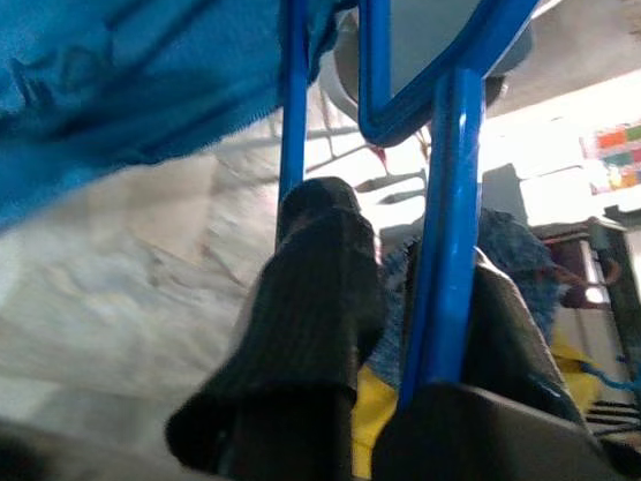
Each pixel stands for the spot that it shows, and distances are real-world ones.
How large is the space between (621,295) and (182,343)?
0.812 metres

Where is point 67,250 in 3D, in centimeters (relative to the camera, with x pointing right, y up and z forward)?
(-46.2, -1.8, 86.4)

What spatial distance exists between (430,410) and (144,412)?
2.849ft

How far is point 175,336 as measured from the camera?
2.955ft

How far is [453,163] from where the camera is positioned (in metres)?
0.070

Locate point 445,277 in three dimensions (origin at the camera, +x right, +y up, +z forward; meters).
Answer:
(0.018, -0.005, 0.067)

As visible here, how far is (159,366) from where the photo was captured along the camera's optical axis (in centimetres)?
86.8

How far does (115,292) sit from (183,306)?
0.417 ft

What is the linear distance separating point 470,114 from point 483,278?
0.087 feet

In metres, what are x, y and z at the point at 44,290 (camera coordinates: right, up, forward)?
(-0.477, -0.085, 0.820)

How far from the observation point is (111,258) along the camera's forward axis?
0.899m

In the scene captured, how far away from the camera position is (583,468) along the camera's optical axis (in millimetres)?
60

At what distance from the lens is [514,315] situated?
7.0 cm

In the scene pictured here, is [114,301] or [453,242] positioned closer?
[453,242]

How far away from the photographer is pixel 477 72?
7.4 cm

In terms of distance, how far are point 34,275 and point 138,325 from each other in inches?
7.69

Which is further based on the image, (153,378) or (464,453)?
(153,378)

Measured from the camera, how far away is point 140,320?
88.1cm

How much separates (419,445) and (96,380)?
2.887ft

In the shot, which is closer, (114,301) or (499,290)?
(499,290)

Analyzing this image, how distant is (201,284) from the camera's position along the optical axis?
97.1cm
